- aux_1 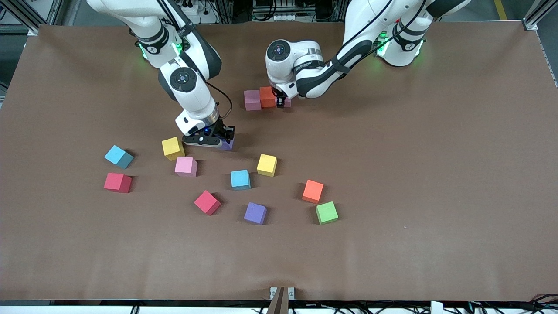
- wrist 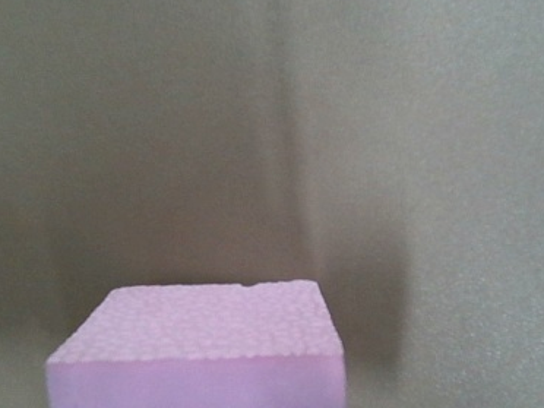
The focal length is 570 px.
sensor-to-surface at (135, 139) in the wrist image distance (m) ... 0.17
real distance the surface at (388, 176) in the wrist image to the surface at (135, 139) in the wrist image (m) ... 0.07
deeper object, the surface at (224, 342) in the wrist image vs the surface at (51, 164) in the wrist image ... surface at (51, 164) in the wrist image
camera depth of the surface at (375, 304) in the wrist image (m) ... 0.16
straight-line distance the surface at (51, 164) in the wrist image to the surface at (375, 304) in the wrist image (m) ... 0.11
